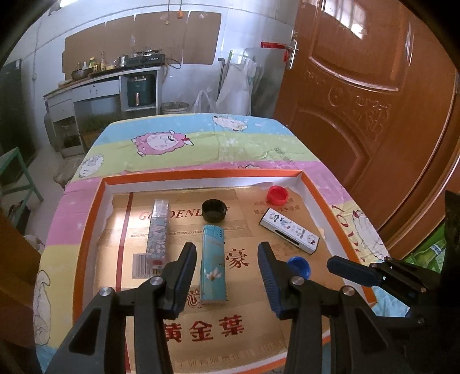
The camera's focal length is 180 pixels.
Turn this photo 90° to the right: does the blue cap located at column 299, row 265 end up above or below the teal lighter?
Answer:
below
Someone behind the camera has a finger on the blue cap located at column 299, row 265. Should I tell them to slide it left or right to reach the teal lighter?
Answer:
left
Would the camera flash's light be weaker by the time it reached the teal lighter than at the red cap located at column 277, row 195?
Answer:
no
If you crop this photo a little at a time from the bottom edge, which of the teal lighter or the red cap located at column 277, row 195 gets cut off first?
Answer:
the teal lighter
If a portrait-mode effect kept the foreground crisp and blurred the background, which of the teal lighter or the red cap located at column 277, row 195 would end up blurrier?
Answer:
the red cap
